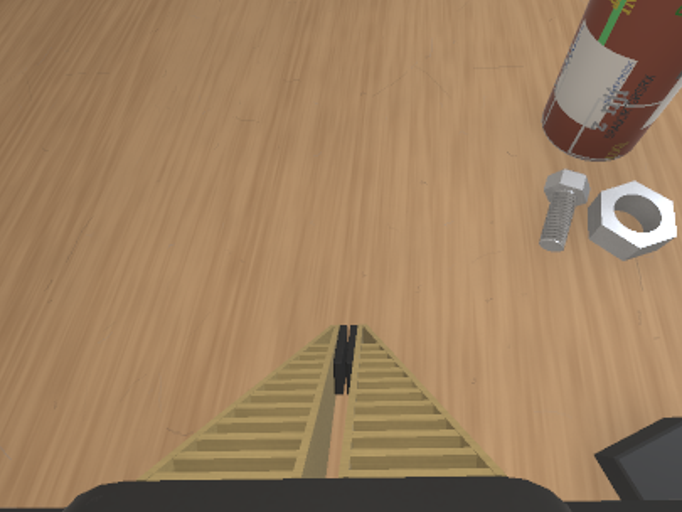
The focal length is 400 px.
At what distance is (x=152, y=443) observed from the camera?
196 mm

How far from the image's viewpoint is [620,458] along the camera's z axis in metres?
0.144

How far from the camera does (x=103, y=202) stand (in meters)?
0.254

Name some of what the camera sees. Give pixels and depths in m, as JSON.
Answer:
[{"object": "nut", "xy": [642, 211], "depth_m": 0.187}, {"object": "bolt", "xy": [561, 208], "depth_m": 0.188}]

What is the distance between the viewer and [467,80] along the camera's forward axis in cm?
24.5

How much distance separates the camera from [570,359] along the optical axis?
0.177 metres

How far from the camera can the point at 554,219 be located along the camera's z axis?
0.186 meters
